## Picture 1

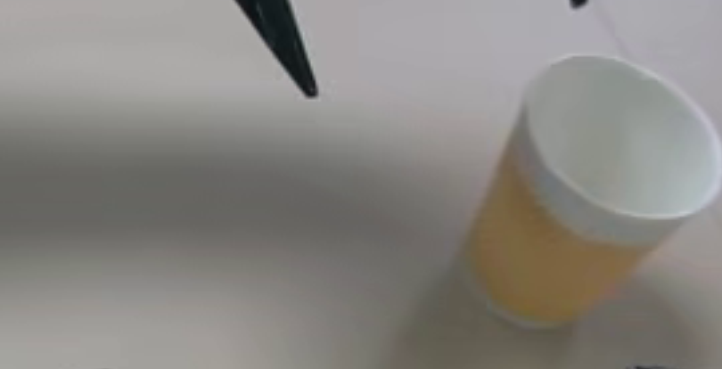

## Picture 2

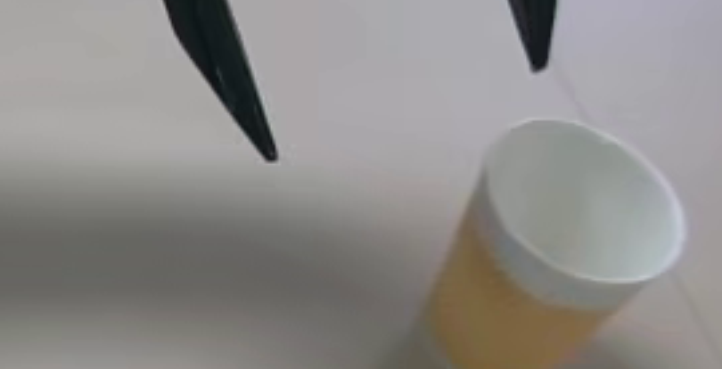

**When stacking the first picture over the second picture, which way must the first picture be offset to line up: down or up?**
down

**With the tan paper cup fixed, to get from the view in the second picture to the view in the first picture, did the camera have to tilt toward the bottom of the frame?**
yes

